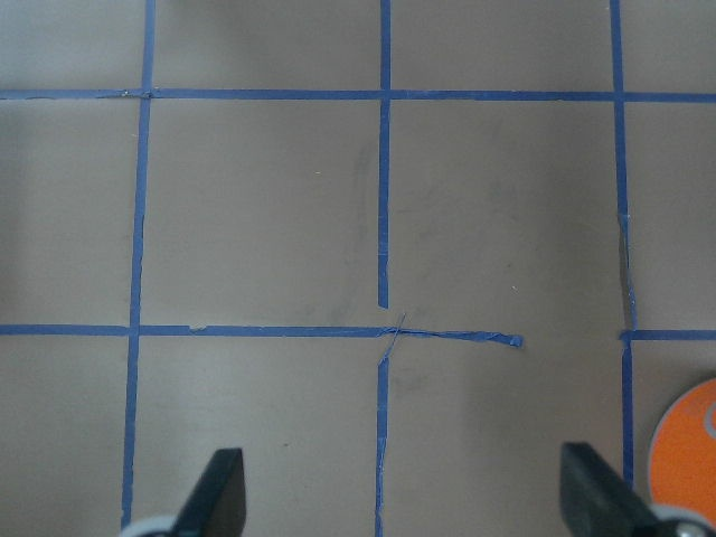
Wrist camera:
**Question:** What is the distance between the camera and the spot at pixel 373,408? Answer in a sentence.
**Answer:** The depth of the spot at pixel 373,408 is 50.6 centimeters.

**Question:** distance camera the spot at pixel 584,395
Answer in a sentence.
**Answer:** From the lens, the spot at pixel 584,395 is about 50.4 centimeters away.

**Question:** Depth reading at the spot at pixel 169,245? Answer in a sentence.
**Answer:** The spot at pixel 169,245 lies at roughly 51.9 centimeters from the camera.

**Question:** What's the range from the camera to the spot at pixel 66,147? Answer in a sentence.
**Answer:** The spot at pixel 66,147 has a depth from the camera of 52.6 centimeters.

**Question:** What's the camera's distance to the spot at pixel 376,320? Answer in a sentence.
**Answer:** The estimated depth of the spot at pixel 376,320 from the camera is 51.2 centimeters.

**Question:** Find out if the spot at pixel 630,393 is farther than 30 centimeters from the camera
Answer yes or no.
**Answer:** Yes

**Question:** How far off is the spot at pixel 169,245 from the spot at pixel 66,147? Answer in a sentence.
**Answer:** The real-world distance between the spot at pixel 66,147 and the spot at pixel 169,245 is approximately 14.7 centimeters.

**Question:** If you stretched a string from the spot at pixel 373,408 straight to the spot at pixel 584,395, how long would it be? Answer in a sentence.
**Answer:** The spot at pixel 373,408 and the spot at pixel 584,395 sit about 20.5 centimeters from each other.

